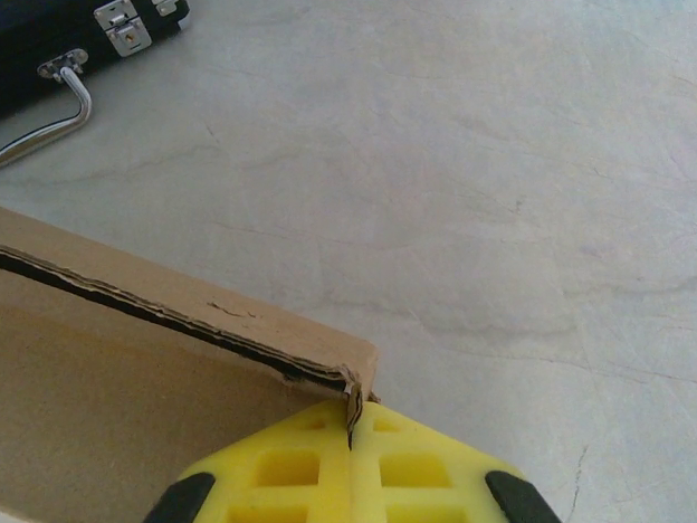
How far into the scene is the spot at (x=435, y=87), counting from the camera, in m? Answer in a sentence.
Measured from the camera, the spot at (x=435, y=87) is 0.330 m away.
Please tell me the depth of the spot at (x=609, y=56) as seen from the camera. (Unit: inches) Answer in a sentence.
The camera is separated from the spot at (x=609, y=56) by 13.2 in.
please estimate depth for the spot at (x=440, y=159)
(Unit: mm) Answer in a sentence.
The camera sees the spot at (x=440, y=159) at a depth of 309 mm.
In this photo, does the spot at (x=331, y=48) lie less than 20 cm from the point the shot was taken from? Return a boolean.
False
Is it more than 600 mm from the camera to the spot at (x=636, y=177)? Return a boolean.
False
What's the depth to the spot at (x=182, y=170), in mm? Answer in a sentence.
The camera is separated from the spot at (x=182, y=170) by 312 mm.
